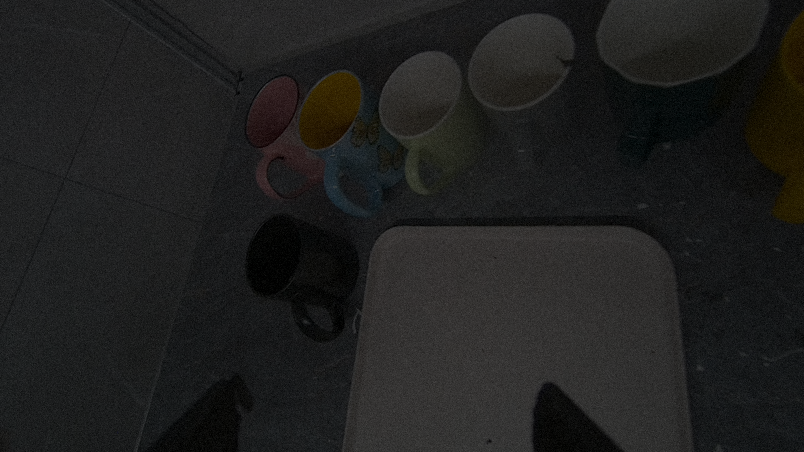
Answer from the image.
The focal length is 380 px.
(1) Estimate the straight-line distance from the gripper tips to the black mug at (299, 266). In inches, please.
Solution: 10.7 inches away.
